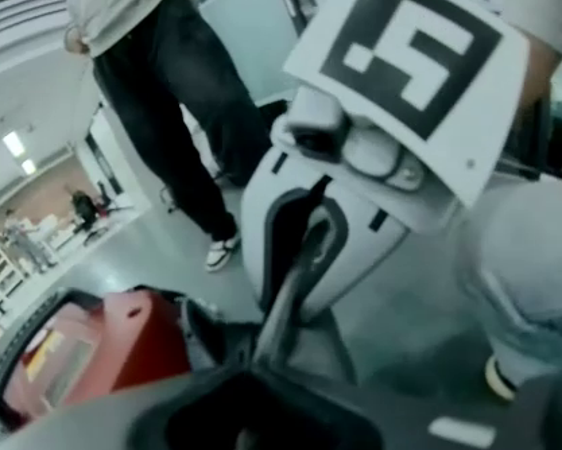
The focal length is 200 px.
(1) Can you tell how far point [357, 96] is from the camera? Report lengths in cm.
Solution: 8.1 cm
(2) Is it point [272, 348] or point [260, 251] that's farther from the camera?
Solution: point [260, 251]
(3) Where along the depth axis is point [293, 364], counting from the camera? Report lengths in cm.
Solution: 11.1 cm
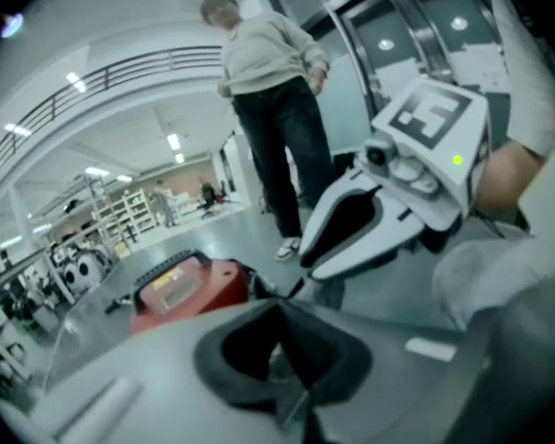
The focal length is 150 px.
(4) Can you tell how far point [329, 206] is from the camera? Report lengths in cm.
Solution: 14.6 cm
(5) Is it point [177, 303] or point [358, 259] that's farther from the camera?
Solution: point [177, 303]
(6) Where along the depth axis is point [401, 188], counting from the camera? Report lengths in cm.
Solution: 9.3 cm
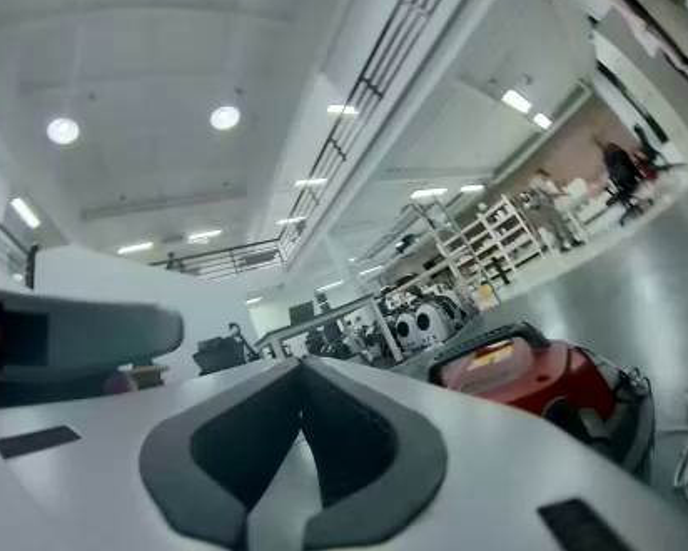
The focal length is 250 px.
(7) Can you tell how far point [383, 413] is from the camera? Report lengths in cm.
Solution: 7.3 cm
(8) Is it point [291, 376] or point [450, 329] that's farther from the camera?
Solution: point [450, 329]
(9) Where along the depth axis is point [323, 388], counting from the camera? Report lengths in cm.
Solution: 9.8 cm
